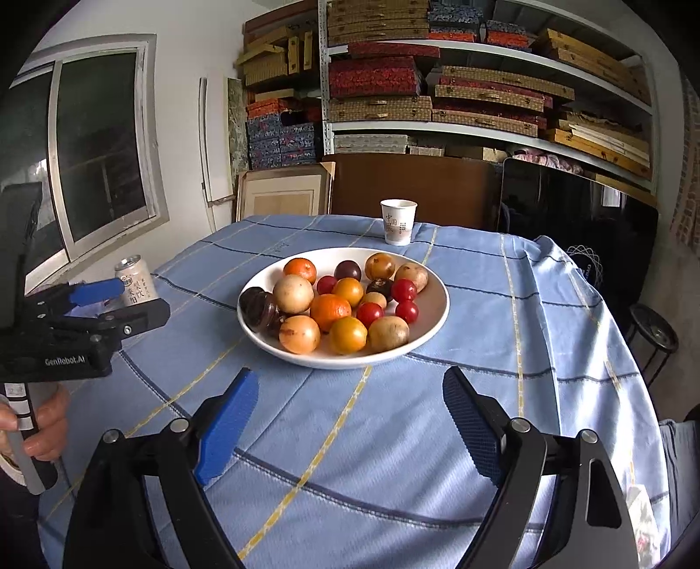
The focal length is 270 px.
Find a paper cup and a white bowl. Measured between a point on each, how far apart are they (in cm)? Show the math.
Paper cup: at (398, 221), depth: about 50.3 cm
White bowl: at (431, 302), depth: about 32.3 cm
Gap across the image: about 15.4 cm
Depth gap = 50.3 - 32.3 = 18.0 cm
Distance = sqrt(gap across the image^2 + depth gap^2) = sqrt(15.4^2 + 18.0^2) = 23.7 cm
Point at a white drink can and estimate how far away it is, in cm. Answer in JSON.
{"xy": [134, 280], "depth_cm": 32.0}
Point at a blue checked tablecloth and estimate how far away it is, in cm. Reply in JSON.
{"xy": [481, 350], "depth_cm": 27.4}
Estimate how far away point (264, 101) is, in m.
1.317
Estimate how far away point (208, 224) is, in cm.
144.1
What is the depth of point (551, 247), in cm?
46.3
